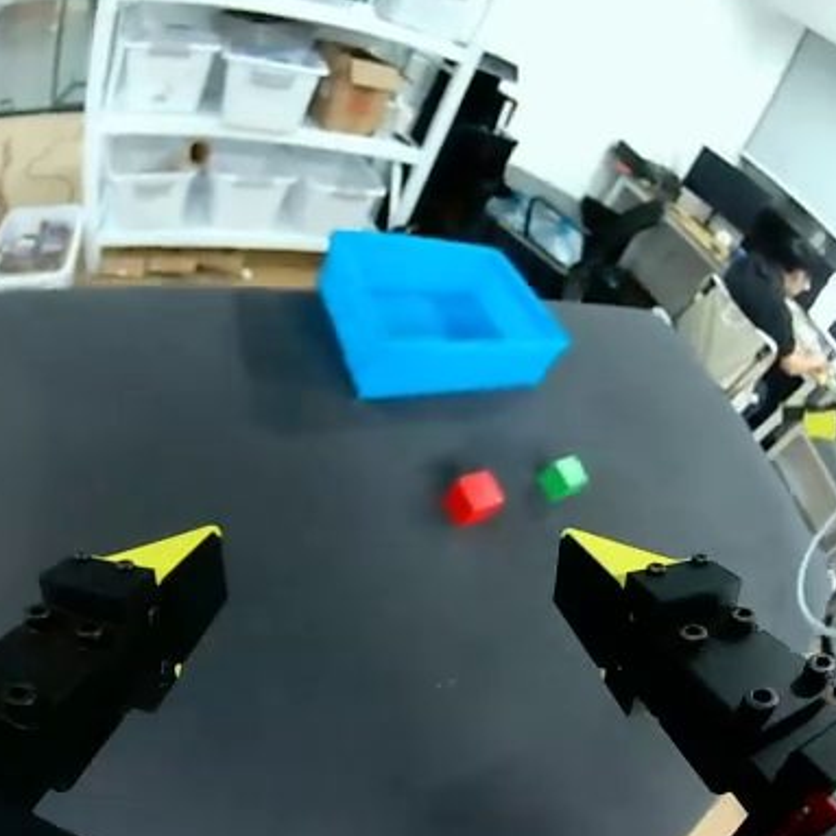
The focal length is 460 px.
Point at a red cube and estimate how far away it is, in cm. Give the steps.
Pixel: (474, 496)
Endpoints: (445, 507), (501, 489)
Apparent size = sqrt((501 - 445)^2 + (507 - 489)^2) = 59 px
True size: about 4.7 cm
Depth = focal length * true size / apparent size = 460 * 4.7 / 59 = 36.6 cm
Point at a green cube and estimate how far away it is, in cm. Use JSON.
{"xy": [562, 476], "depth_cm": 39.1}
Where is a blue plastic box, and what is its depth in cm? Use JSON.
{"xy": [431, 313], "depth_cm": 53.2}
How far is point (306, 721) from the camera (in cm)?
20.9
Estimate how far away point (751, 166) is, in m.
2.366
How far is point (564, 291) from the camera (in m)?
1.295
